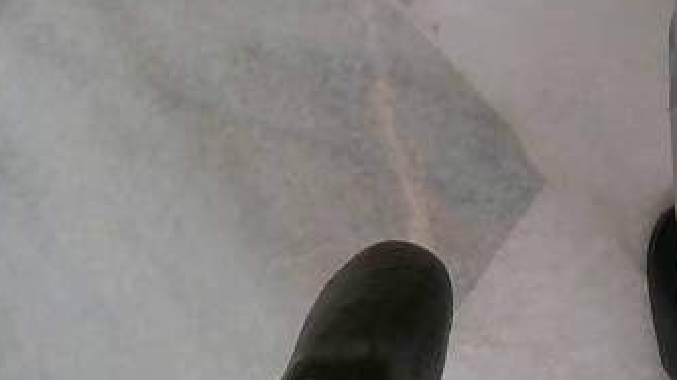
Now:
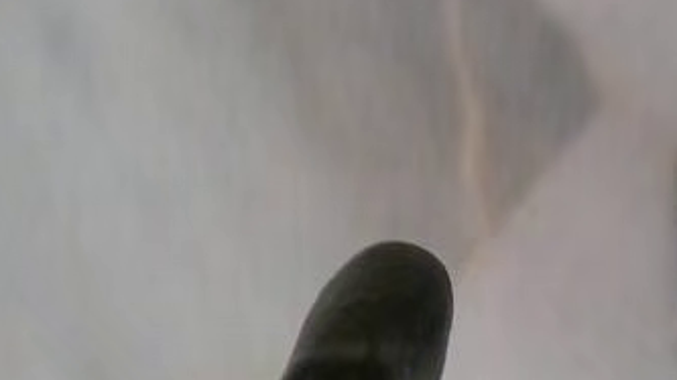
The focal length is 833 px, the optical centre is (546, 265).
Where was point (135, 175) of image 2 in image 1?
[93, 294]
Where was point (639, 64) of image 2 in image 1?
[576, 139]
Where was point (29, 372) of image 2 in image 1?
out of view
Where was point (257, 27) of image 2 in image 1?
[194, 137]
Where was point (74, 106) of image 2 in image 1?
[25, 231]
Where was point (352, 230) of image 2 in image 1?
hidden
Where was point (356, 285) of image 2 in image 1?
on the gripper
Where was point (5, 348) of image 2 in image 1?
out of view
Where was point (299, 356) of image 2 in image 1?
on the gripper
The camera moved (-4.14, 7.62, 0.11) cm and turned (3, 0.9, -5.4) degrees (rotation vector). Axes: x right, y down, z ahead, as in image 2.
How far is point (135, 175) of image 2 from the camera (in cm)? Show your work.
Same point in image 1: (93, 294)
Lens distortion: small
With the camera's turn undone = (93, 294) rotated by (-3, -0.9, 5.4) degrees = (72, 294)
Parallax in y = 294 - 175 = 119 px
Pixels from centre = 294 - 265 = 29 px
Depth = (focal length · move down - pixels from centre · move ahead) / parallax = (833 · 7.62 - 29 · 0.11) / 119 = (6347.46 - 3.19) / 119 = 6344.27 / 119 = 53.3 cm
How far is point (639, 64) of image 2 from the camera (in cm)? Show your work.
Same point in image 1: (576, 139)
Lens distortion: small
With the camera's turn undone = (576, 139) rotated by (-3, -0.9, 5.4) degrees = (572, 186)
Parallax in y = 186 - 64 = 122 px
Pixels from centre = 186 - 265 = -79 px
Depth = (focal length · move down - pixels from centre · move ahead) / parallax = (833 · 7.62 - (-79) · 0.11) / 122 = (6347.46 - (-8.69)) / 122 = 6356.15 / 122 = 52.1 cm
